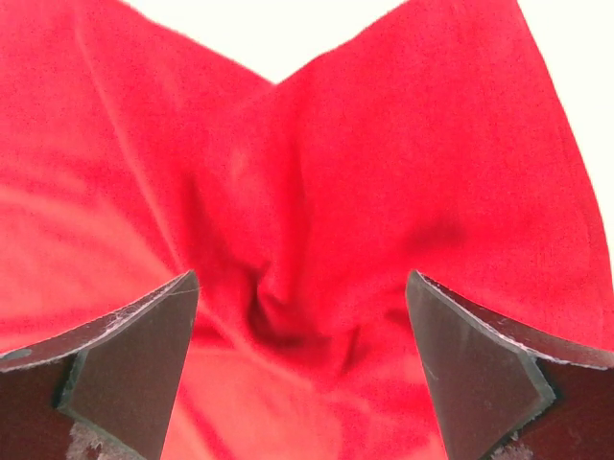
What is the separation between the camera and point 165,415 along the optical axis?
0.117 m

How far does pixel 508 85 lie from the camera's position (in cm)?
17.5

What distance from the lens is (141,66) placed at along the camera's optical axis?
0.203 meters

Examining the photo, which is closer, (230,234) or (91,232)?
(230,234)

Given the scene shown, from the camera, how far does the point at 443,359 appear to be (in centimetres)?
11.2

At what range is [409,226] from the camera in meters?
0.186

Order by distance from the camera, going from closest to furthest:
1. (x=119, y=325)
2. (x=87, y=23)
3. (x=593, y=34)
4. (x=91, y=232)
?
(x=119, y=325), (x=593, y=34), (x=87, y=23), (x=91, y=232)

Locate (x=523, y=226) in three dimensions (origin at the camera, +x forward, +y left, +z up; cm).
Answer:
(17.8, -10.4, 0.2)

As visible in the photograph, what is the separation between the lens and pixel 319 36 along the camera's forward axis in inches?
7.28

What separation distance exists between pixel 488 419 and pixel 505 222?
0.117m

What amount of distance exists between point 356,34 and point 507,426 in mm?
173

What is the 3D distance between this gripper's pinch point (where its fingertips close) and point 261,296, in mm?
64

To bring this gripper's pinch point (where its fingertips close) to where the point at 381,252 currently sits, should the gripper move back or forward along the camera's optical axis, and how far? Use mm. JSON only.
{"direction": "forward", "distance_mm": 42}

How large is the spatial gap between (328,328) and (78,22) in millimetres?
217

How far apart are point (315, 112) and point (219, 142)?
54mm

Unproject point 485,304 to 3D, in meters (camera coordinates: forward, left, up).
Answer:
(0.189, -0.091, -0.037)

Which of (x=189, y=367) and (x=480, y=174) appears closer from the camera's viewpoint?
(x=480, y=174)

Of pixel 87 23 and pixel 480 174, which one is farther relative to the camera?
pixel 87 23

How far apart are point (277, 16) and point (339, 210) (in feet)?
0.335

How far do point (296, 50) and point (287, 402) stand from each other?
19.7cm

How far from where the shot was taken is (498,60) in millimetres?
173

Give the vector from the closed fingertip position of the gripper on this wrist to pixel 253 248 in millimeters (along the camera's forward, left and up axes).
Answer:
(55, 26, 11)

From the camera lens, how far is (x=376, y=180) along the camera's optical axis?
0.604ft

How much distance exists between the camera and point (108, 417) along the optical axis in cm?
8.4

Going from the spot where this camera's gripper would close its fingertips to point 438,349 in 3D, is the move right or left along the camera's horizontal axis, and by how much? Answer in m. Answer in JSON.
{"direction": "right", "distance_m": 0.043}

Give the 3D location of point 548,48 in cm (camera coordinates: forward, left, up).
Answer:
(17.2, -11.2, 8.5)

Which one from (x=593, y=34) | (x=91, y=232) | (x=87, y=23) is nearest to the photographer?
(x=593, y=34)
